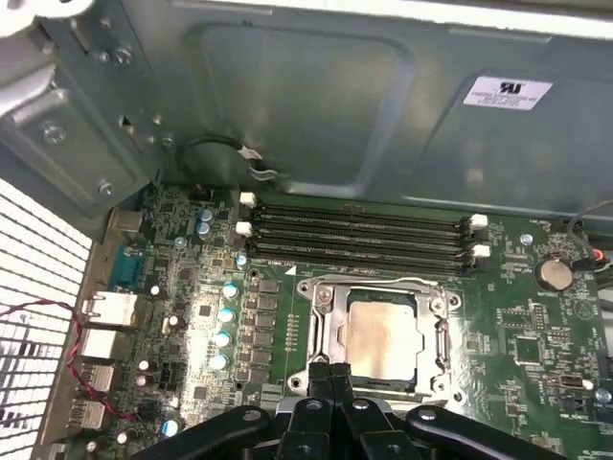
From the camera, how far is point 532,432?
21.4 cm

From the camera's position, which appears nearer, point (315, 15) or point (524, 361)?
point (315, 15)

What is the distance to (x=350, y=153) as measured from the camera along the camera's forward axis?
21.3cm

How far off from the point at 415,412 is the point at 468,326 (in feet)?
0.466

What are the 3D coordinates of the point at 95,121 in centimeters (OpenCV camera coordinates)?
(-8.4, -4.6, 15.2)

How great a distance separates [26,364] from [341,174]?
0.186 m

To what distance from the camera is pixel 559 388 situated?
22.2cm

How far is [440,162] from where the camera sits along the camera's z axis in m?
0.211

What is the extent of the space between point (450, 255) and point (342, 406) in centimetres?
15.7

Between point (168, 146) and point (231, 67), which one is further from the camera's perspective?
point (168, 146)

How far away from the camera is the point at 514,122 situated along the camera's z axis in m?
0.173

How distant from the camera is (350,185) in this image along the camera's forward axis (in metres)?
0.250

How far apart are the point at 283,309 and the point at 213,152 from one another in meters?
0.101

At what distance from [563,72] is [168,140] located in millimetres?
185

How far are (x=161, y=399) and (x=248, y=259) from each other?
3.69 inches

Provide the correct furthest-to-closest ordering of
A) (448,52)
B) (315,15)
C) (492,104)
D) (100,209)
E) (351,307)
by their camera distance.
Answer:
(351,307) → (100,209) → (492,104) → (448,52) → (315,15)

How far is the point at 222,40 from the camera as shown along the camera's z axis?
147 millimetres

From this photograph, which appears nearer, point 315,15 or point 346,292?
point 315,15

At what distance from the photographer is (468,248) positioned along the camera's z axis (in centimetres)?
23.7

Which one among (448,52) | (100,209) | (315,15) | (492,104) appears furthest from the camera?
(100,209)

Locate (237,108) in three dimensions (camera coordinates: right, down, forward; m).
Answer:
(-0.033, -0.061, 0.186)

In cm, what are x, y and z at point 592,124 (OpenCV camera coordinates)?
(12.9, -4.9, 16.8)

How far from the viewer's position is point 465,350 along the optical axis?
0.228 meters
